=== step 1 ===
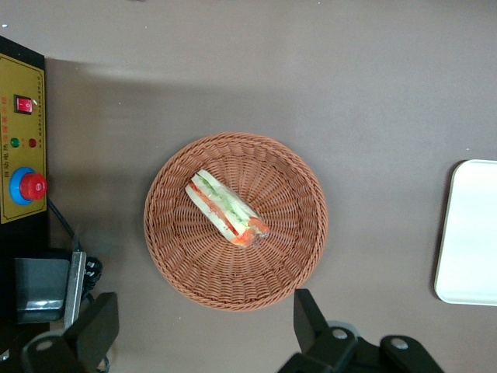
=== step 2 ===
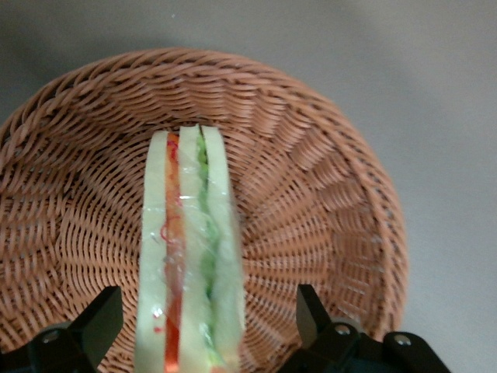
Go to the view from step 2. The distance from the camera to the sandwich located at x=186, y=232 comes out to 16 cm.
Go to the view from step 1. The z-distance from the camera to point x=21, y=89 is 44 cm.
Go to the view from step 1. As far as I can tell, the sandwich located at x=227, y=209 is 43 cm from the camera.
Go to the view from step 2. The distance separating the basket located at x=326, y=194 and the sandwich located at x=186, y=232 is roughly 11 cm.
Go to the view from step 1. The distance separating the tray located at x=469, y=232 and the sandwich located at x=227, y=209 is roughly 45 cm.
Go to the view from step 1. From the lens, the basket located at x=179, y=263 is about 52 cm away.
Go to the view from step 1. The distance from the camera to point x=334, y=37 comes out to 50 cm.
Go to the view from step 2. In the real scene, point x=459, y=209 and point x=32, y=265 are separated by 34 cm, point to point.
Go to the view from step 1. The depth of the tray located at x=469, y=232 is 54 cm.
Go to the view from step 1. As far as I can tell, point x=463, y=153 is 52 cm from the camera.
